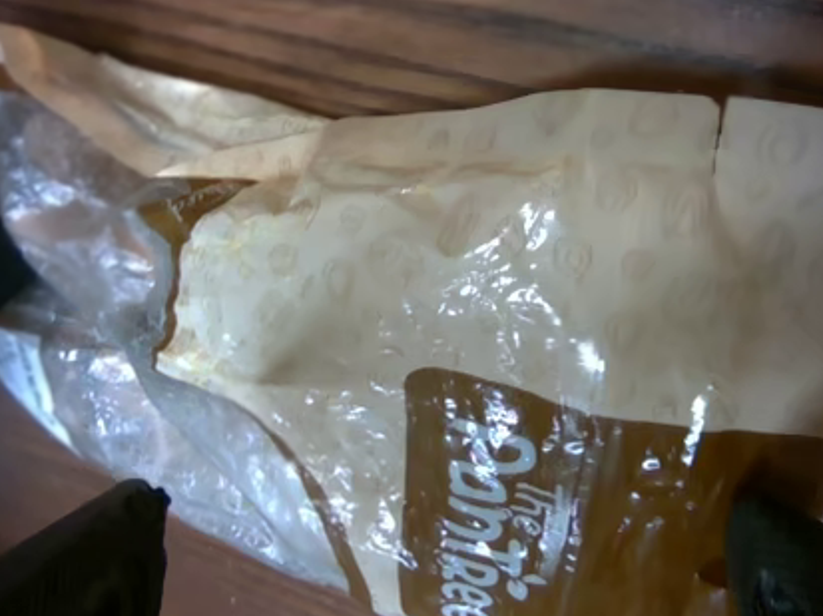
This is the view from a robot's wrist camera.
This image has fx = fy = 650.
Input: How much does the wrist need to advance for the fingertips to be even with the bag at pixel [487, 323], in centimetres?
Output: about 1.4 centimetres
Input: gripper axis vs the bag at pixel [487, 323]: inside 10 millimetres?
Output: no
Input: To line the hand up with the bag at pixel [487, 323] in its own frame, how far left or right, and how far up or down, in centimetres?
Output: 0.4 centimetres to the right / 2.5 centimetres up
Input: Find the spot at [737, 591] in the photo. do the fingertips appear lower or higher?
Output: higher
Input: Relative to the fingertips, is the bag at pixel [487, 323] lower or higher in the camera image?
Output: higher
